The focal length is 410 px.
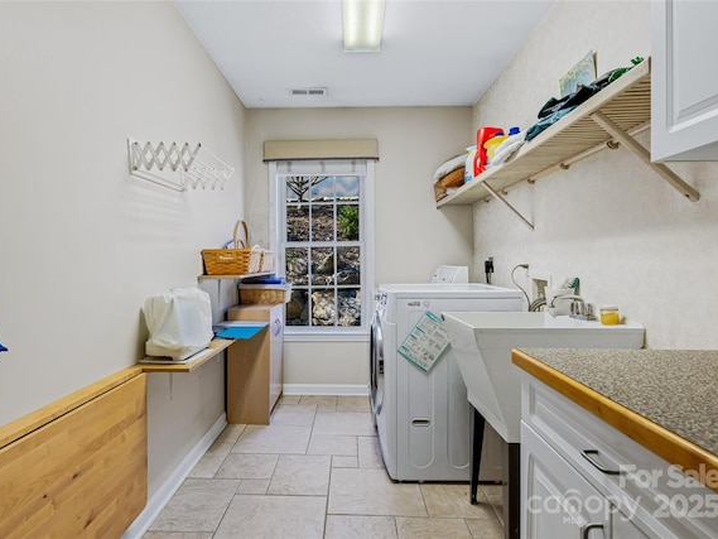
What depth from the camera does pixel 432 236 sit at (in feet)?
12.3

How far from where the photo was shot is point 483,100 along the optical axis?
3.41m

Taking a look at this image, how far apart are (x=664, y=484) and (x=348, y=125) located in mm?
3503

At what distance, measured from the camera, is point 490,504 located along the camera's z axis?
2130 millimetres

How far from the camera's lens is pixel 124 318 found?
65.5 inches

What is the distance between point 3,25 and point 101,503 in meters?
1.45

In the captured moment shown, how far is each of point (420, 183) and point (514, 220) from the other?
3.79 ft

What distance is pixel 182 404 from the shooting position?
229 centimetres

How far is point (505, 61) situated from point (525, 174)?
1051 mm

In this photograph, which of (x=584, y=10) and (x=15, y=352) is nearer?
(x=15, y=352)

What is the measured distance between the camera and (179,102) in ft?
7.30

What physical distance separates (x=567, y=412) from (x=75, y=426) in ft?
4.41

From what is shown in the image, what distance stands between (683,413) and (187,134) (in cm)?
244

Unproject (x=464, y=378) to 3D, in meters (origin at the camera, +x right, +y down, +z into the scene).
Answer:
(0.50, 0.51, 1.98)

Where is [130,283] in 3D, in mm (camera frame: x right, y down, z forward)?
(-954, 58, 1700)

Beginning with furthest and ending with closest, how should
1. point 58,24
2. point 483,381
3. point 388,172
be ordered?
1. point 388,172
2. point 483,381
3. point 58,24

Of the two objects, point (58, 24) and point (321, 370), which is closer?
point (58, 24)

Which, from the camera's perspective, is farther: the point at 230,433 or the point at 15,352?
the point at 230,433

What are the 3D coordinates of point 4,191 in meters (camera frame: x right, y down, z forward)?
(-0.92, -0.20, 1.05)

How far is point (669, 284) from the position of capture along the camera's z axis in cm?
143

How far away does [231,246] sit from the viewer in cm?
317

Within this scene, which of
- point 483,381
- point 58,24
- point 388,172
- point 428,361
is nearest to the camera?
point 58,24

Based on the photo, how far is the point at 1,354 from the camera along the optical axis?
1052mm
